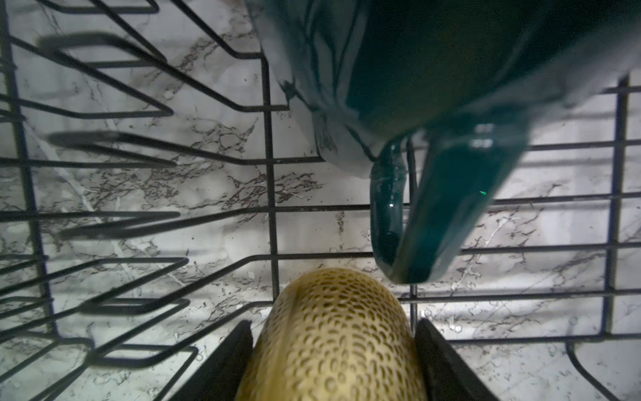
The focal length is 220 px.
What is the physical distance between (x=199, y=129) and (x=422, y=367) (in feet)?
0.551

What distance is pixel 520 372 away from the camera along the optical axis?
0.153 meters

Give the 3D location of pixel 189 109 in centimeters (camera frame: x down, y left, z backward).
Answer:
(-5.9, 9.2, -14.6)

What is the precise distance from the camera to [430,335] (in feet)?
0.244

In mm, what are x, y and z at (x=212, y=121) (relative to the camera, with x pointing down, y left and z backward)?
(-51, 77, -146)

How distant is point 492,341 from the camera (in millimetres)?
152

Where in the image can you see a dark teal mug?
(434, 69)

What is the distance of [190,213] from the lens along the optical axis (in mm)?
153

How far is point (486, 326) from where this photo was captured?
151mm

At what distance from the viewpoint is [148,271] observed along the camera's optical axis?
15.8 centimetres

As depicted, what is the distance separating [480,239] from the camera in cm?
14.6

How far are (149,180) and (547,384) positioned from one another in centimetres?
30.3

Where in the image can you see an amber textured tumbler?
[332,341]

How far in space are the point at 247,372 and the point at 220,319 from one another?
3.97 inches

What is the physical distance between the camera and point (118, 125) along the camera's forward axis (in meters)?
0.149

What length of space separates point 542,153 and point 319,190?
14.1cm
